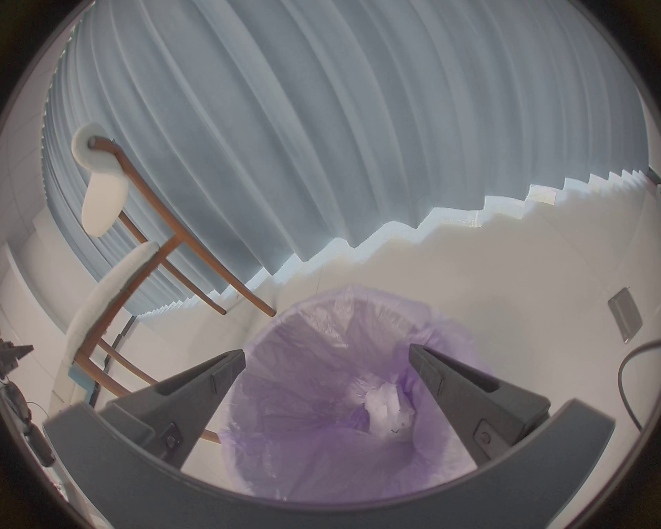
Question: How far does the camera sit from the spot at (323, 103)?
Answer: 0.37 metres

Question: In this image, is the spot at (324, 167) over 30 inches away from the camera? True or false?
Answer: false

